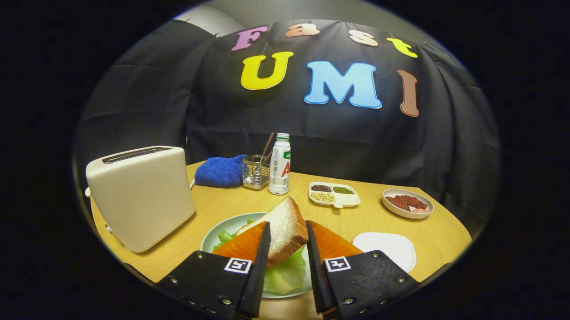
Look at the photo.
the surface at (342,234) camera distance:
10.2 inches
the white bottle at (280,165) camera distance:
16.2 inches
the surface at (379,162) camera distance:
23.4 inches
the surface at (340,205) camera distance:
14.4 inches
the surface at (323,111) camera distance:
23.4 inches
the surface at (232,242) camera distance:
3.6 inches
